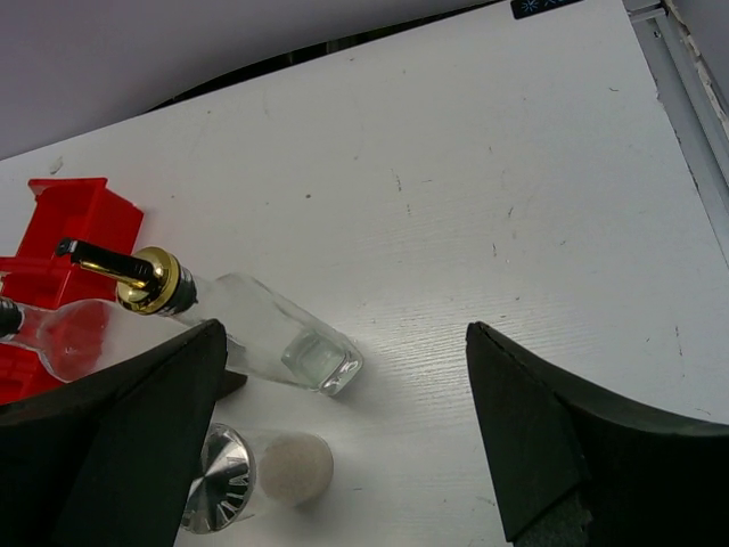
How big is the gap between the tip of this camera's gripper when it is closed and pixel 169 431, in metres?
0.063

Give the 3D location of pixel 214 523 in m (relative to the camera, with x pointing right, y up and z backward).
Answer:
(-0.096, -0.156, -0.283)

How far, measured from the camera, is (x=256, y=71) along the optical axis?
0.664 m

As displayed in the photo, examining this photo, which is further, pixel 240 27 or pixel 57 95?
pixel 57 95

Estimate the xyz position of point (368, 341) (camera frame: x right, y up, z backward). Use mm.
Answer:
(3, -62, -452)

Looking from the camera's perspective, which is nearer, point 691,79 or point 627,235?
point 627,235

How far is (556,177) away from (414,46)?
0.261 meters

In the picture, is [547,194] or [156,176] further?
[156,176]

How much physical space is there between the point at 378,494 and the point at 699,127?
0.476 metres

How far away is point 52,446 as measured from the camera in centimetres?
6.5

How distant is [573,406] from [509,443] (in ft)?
0.105

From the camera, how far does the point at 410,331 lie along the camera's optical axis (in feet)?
1.451

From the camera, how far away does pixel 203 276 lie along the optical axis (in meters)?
0.544

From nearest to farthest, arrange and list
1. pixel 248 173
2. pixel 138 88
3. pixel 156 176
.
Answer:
pixel 248 173, pixel 156 176, pixel 138 88

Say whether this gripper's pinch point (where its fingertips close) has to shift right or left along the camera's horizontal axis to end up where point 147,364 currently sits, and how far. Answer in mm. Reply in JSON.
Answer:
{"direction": "left", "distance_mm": 43}

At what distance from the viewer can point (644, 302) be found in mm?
387

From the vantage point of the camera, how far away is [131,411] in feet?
0.287

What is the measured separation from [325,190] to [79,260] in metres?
0.362

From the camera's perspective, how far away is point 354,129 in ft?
1.799

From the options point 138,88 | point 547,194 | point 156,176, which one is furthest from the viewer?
point 138,88

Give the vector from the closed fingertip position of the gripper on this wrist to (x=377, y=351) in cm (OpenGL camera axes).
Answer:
(1.9, -5.4, -29.6)

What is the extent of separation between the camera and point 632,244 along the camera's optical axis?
1.331ft

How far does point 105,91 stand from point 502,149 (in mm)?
601

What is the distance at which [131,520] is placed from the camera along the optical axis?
0.088 meters

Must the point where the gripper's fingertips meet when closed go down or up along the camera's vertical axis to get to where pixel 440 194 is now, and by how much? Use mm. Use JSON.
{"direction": "up", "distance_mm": 110}

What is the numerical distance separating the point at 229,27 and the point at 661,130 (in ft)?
1.778

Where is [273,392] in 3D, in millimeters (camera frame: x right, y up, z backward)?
(-95, -117, -465)
